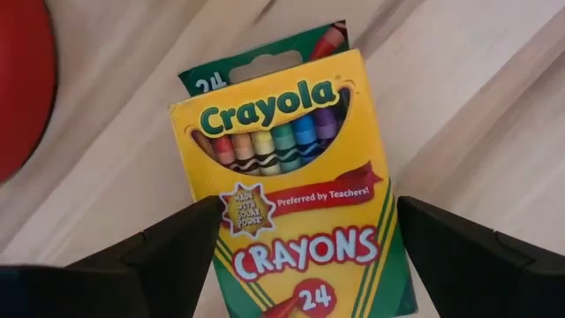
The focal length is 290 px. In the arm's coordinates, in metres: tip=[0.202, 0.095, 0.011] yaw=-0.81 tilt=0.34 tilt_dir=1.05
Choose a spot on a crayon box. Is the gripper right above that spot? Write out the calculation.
Crayon box: pixel (279, 142)
Going straight down, the gripper lands at: (311, 211)
Offset right in the picture ≈ -0.011 m
Offset up in the picture ≈ 0.025 m
Picture right, in the arm's axes = (cos(yaw), sin(yaw)) = (cos(-0.81), sin(-0.81)) = (0.689, -0.724)
Picture up, in the arm's axes = (-sin(yaw), cos(yaw)) = (0.724, 0.689)
Move = offset right × picture right + offset up × picture up = -0.011 × (0.689, -0.724) + 0.025 × (0.724, 0.689) = (0.011, 0.025) m
Target = tip + move = (0.202, 0.095) + (0.011, 0.025) = (0.213, 0.120) m
Length of the move = √(0.011² + 0.025²) = 0.027 m
Lined up (within 0.02 m)? 0.027 ≥ 0.02, so no
